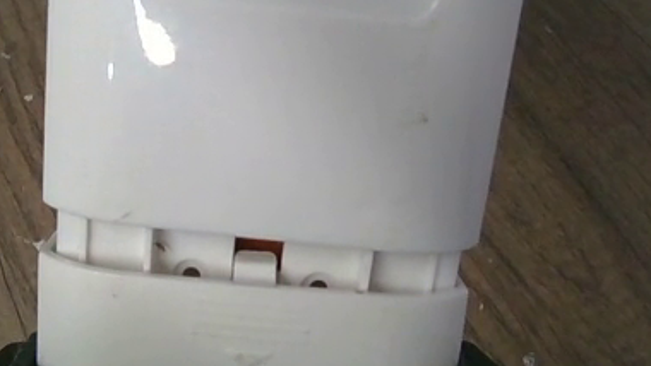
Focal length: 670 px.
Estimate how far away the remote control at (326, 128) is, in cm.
8.0
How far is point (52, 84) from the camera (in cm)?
8.0
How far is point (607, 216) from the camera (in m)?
0.27
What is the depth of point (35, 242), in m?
0.26
